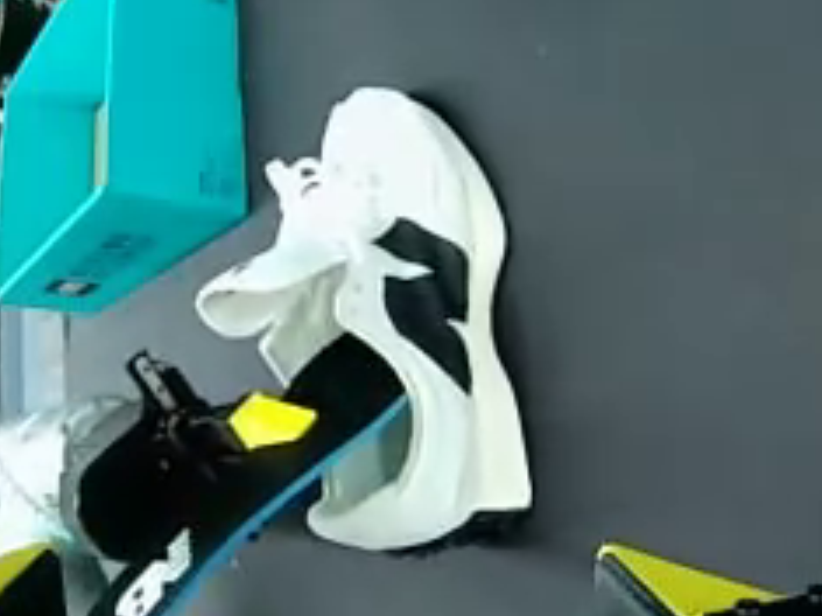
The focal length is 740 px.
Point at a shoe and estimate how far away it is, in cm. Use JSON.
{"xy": [390, 250], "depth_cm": 41.1}
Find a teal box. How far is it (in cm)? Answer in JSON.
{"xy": [124, 110], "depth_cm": 58.5}
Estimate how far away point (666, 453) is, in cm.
33.7
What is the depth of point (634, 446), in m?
0.351
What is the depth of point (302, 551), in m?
0.549
